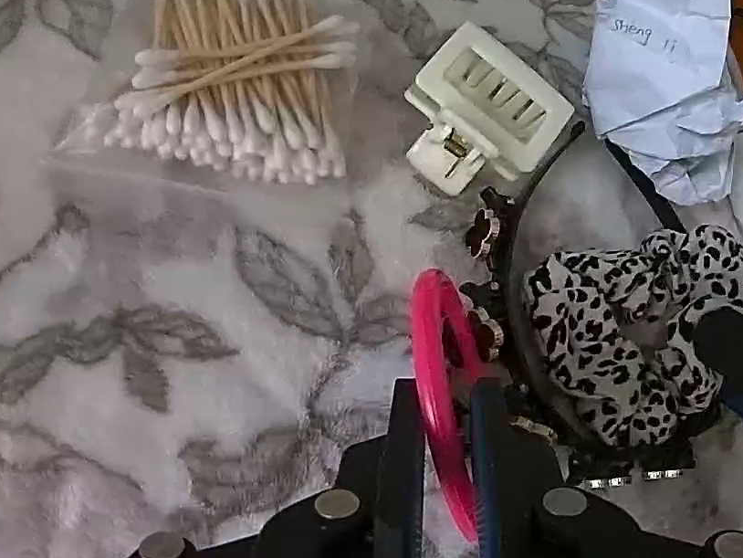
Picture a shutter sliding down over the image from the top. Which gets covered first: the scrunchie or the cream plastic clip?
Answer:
the cream plastic clip
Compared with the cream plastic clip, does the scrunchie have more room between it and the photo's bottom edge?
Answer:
no
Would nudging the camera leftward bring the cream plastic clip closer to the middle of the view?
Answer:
no
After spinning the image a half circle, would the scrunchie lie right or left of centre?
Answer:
left
